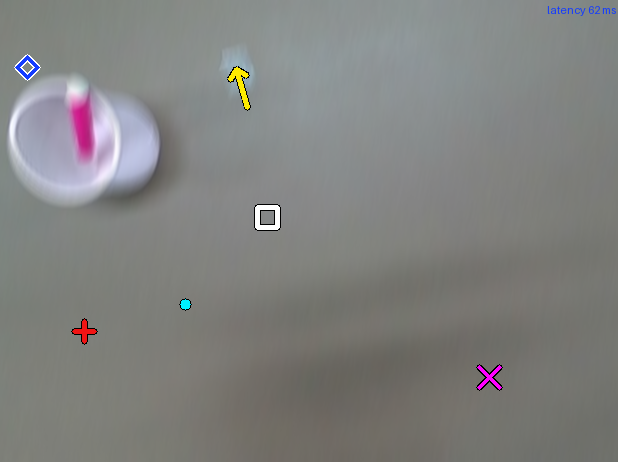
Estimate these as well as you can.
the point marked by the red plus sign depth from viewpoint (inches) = 23.6
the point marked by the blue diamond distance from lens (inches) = 22.4
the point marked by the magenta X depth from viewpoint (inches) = 22.2
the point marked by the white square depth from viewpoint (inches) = 22.3
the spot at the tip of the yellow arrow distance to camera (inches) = 21.7
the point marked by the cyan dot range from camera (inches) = 23.0
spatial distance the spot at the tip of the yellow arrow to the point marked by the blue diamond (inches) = 7.8
